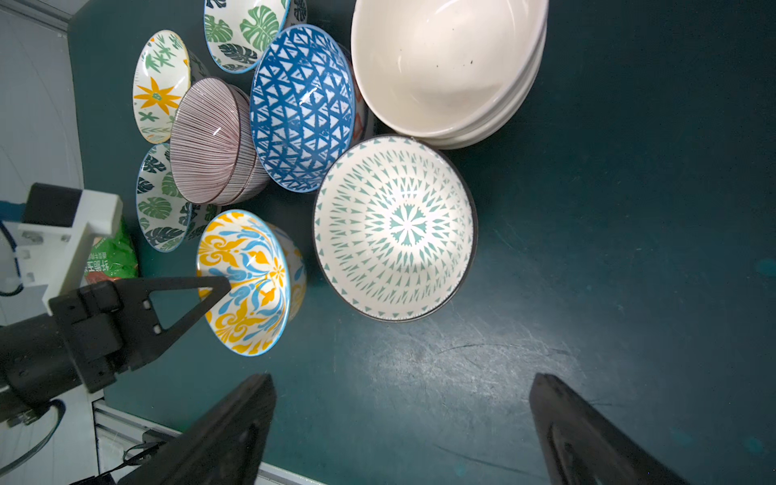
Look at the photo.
Q: Does pointing the jaws straight at the blue bowl at <303, 98> require an upward or a downward shift in the gripper camera image?
A: Up.
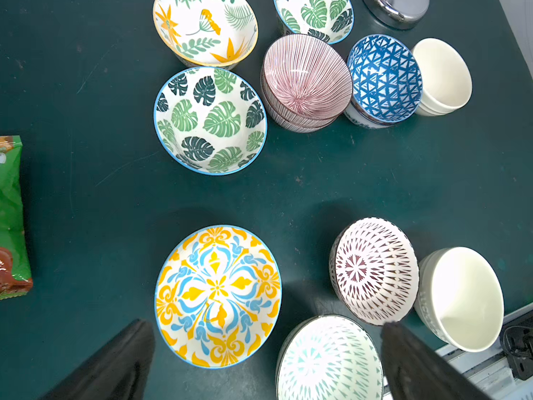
Q: Does pointing the jaws straight at the blue bowl at <383, 67> require an upward or a downward shift in the gripper camera image?
A: Up.
